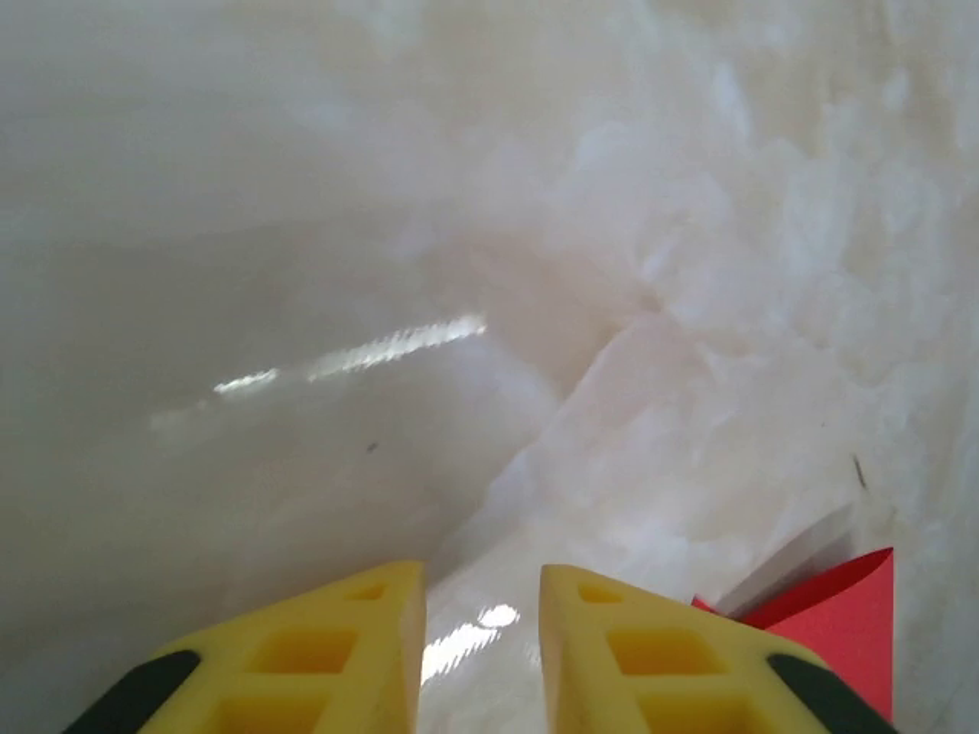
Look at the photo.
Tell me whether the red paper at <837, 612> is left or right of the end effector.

Right

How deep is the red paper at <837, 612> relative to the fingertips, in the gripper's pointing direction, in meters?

0.038 meters

